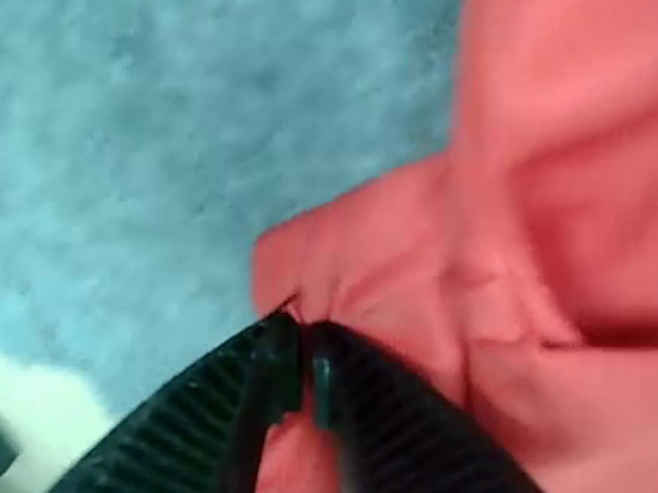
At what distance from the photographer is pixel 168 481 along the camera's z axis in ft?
0.300

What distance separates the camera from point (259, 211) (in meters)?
0.108

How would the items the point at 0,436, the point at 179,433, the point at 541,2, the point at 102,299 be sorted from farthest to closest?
the point at 0,436
the point at 102,299
the point at 179,433
the point at 541,2

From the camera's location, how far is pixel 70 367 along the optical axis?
0.457 feet

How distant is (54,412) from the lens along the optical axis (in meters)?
0.149

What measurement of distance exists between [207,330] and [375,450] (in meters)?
0.042

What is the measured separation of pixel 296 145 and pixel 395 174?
0.015m

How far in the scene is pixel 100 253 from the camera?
119 millimetres

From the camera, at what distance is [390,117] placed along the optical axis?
9.4 centimetres

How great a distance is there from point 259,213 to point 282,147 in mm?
13

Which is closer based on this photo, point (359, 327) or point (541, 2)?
point (541, 2)

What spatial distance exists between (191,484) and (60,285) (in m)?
0.051

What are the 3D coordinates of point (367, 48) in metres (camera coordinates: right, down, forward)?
(0.005, -0.025, 0.089)

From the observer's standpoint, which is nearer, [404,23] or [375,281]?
[404,23]

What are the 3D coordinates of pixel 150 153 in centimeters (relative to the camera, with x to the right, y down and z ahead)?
(-2.7, -1.4, 10.5)

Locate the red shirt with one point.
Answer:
(604, 188)

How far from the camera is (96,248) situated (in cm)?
11.8

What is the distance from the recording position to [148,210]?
0.366ft
